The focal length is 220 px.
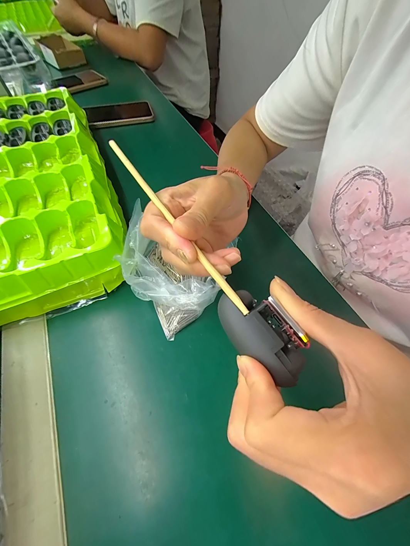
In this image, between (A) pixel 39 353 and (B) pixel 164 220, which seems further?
(A) pixel 39 353

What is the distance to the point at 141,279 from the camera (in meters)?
0.214

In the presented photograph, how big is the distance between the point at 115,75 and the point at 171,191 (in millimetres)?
763

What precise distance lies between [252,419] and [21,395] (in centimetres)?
20.8

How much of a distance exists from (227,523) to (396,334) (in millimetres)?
250

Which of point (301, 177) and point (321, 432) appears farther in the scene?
point (301, 177)

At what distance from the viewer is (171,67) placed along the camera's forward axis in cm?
73.2

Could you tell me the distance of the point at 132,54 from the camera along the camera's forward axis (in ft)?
2.198

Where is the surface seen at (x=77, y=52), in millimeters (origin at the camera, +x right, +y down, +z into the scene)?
(-364, -629, 640)

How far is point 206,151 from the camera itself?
4.221ft

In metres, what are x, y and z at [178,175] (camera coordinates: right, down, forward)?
(-0.148, -0.540, 1.243)

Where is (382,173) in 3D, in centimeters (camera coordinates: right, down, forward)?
(15.8, -8.9, 20.0)

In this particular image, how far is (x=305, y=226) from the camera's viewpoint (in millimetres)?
393

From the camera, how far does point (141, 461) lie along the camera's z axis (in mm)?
171

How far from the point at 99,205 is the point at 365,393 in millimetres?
279

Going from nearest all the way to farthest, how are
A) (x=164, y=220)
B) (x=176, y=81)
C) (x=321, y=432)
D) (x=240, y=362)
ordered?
(x=321, y=432)
(x=240, y=362)
(x=164, y=220)
(x=176, y=81)

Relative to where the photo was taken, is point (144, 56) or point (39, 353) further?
point (144, 56)

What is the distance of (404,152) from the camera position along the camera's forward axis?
18.2 cm

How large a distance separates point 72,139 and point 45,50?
1.915 feet

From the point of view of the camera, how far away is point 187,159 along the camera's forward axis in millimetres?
1219

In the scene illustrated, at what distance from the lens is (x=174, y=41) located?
67.2cm

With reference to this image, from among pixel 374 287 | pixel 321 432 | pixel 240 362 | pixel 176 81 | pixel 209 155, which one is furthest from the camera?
pixel 209 155

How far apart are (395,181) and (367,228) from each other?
4.4cm
